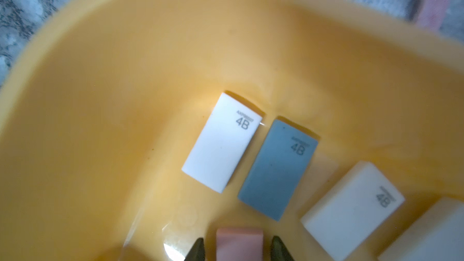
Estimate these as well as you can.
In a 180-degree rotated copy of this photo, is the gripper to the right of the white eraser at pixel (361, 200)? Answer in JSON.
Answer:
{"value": "yes"}
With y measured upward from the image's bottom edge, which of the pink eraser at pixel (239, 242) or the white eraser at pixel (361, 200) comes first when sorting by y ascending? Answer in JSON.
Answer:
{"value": "the pink eraser"}
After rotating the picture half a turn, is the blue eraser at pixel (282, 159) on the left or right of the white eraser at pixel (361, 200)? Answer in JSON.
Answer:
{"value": "right"}
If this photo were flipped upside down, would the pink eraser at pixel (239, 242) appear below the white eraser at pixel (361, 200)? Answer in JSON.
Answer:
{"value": "no"}
